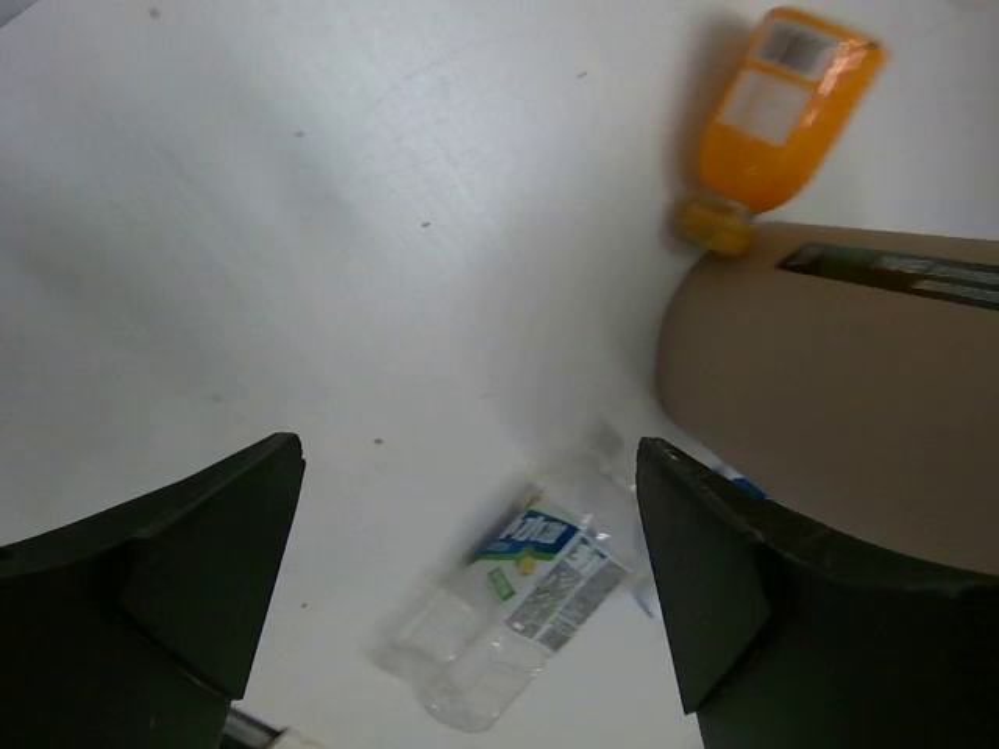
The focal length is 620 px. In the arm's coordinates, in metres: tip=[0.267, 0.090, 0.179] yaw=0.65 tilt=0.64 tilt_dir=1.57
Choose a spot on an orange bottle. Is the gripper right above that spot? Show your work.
Orange bottle: pixel (806, 69)
Where the gripper would land: (329, 288)
Error right in the image: about 0.218 m
Error up in the image: about 0.100 m
Image right, in the arm's axes = (cos(yaw), sin(yaw)) = (cos(0.65), sin(0.65)) = (0.796, 0.605)
Image up, in the arm's axes = (-sin(yaw), cos(yaw)) = (-0.605, 0.796)
Move = error right * image right + error up * image up = 0.218 * (0.796, 0.605) + 0.100 * (-0.605, 0.796) = (0.113, 0.211) m
Target = tip + move = (0.267, 0.090) + (0.113, 0.211) = (0.380, 0.301) m
Length of the move = sqrt(0.113^2 + 0.211^2) = 0.239 m
Lined up (within 0.02 m)? 0.239 >= 0.02, so no
